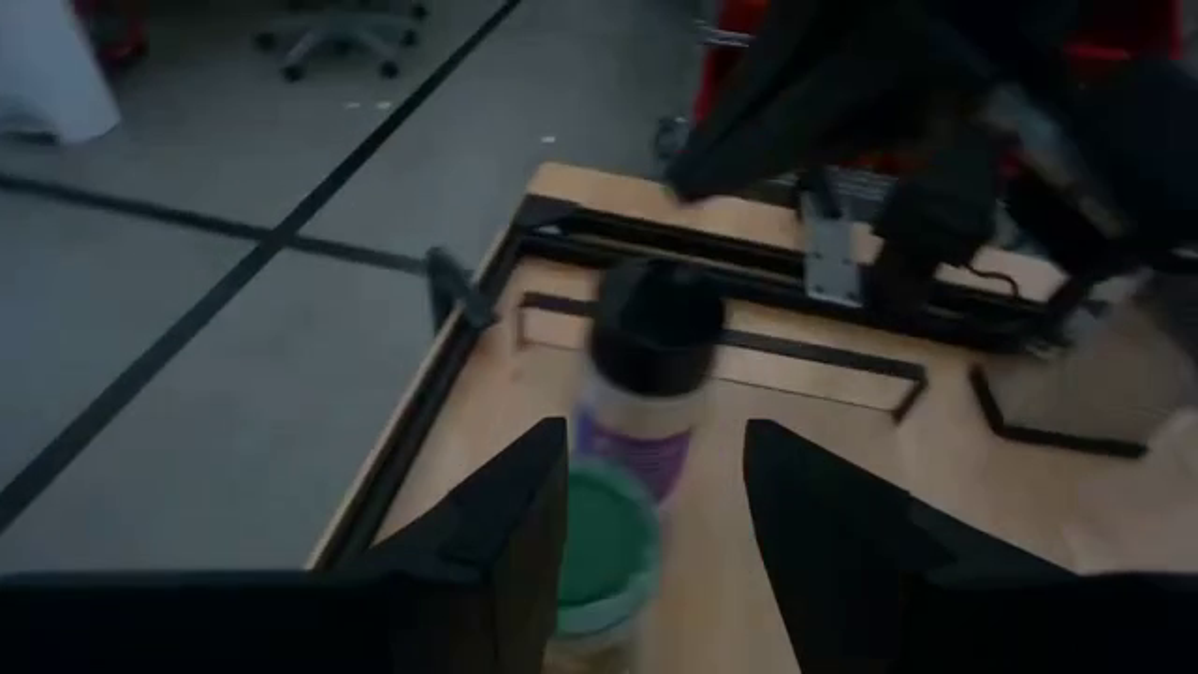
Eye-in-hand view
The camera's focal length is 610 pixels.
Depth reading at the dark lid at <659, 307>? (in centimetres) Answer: Around 19.0 cm.
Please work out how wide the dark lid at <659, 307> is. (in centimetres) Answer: Around 3.9 cm.
